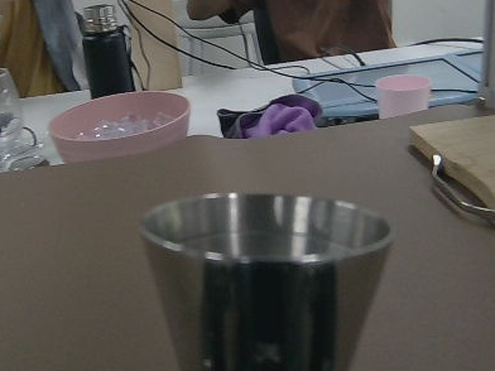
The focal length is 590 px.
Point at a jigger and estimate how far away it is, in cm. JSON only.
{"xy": [265, 278], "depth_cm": 13.5}
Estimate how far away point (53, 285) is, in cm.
43.9
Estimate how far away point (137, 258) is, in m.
0.465
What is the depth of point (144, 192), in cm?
58.9
